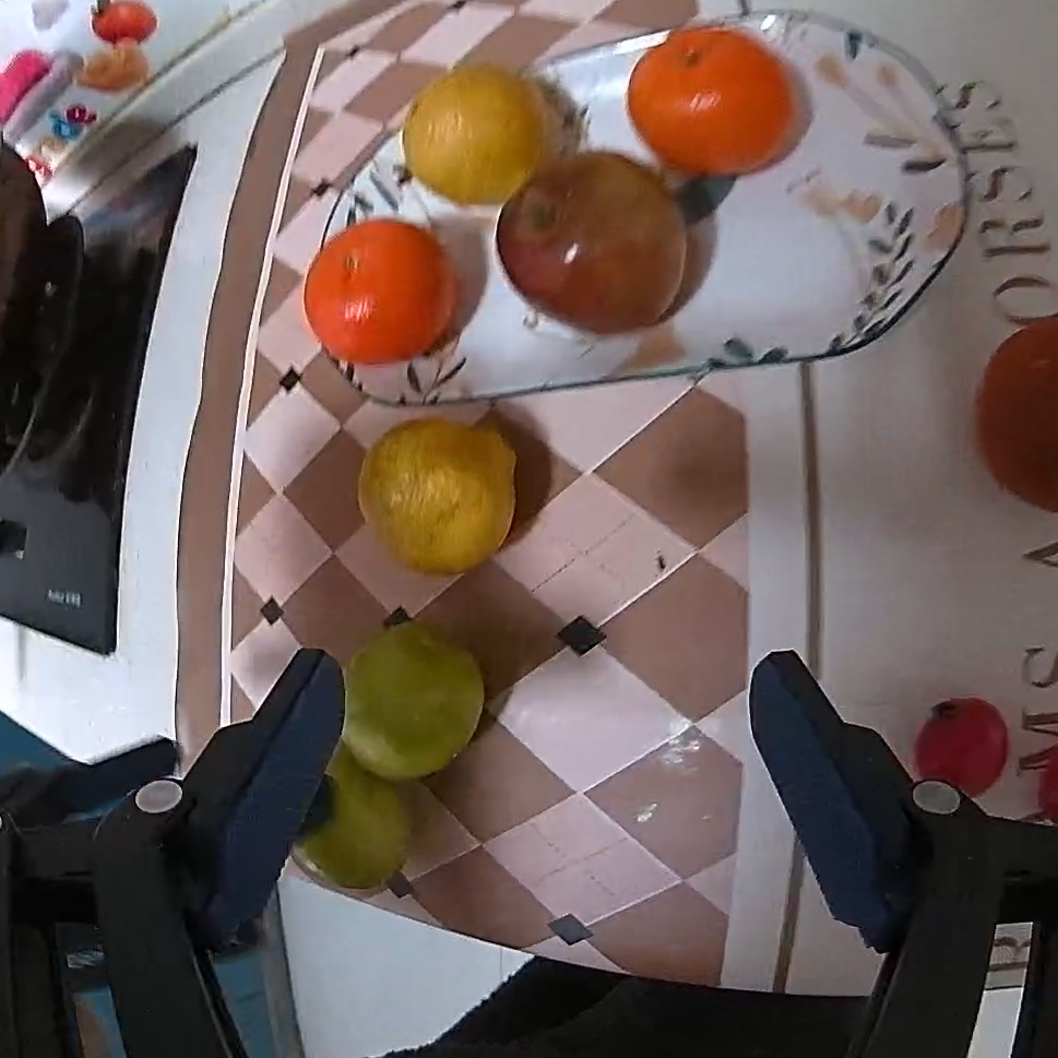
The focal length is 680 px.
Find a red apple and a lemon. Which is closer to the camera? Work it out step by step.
Red apple: pixel (592, 239), depth ≈ 19.6 cm
Lemon: pixel (474, 131), depth ≈ 22.7 cm
Comparison: 19.6 < 22.7
Closer: red apple
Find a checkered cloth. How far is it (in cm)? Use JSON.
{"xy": [637, 506], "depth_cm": 23.8}
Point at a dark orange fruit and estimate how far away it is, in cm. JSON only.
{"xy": [1055, 415], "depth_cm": 14.0}
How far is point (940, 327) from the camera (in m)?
0.198
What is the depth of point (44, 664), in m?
0.437
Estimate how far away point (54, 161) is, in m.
0.512
